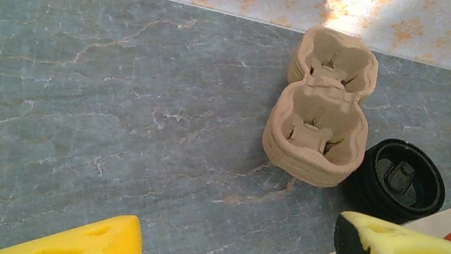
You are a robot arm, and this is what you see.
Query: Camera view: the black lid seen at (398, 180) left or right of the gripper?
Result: right
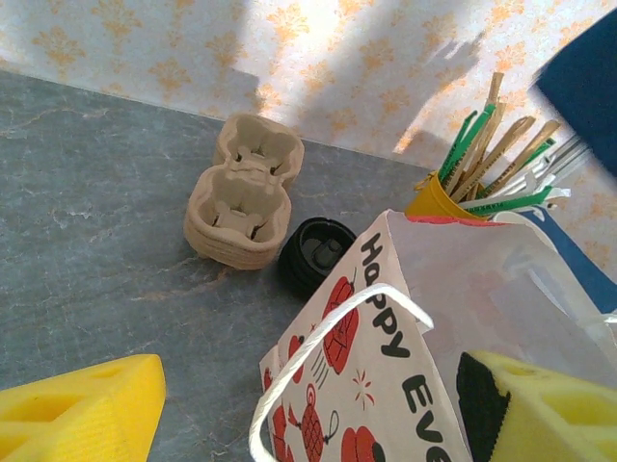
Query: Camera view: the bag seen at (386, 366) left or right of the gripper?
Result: right
